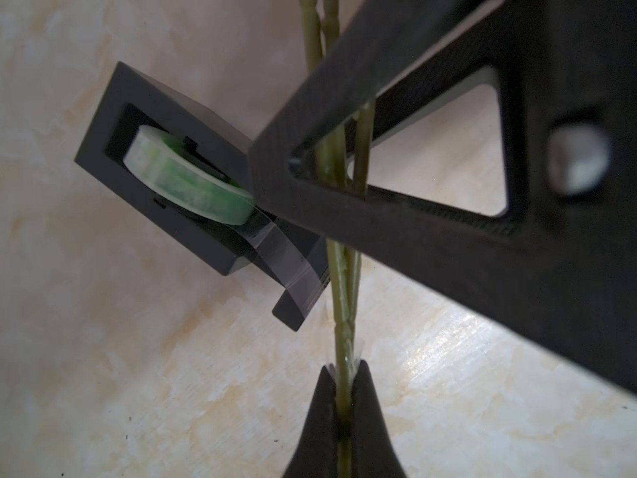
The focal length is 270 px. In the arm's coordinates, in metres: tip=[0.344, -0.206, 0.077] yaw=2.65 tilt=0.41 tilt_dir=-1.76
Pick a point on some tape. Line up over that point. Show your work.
Tape: at (184, 182)
Going straight down, the gripper lands at: (352, 311)
Gap right in the image ≈ -0.052 m
Gap up in the image ≈ 0.065 m
Image right, in the arm's axes = (cos(yaw), sin(yaw)) = (cos(2.65), sin(2.65)) = (-0.882, 0.472)
Image up, in the arm's axes = (-sin(yaw), cos(yaw)) = (-0.472, -0.882)
Move = gap right × image right + gap up × image up = -0.052 × (-0.882, 0.472) + 0.065 × (-0.472, -0.882) = (0.015, -0.082) m
Target = tip + move = (0.344, -0.206) + (0.015, -0.082) = (0.359, -0.288) m
Length of the move = √(0.015² + (-0.082)²) = 0.083 m
Lined up before moving (within 0.02 m)? 0.083 ≥ 0.02, so no
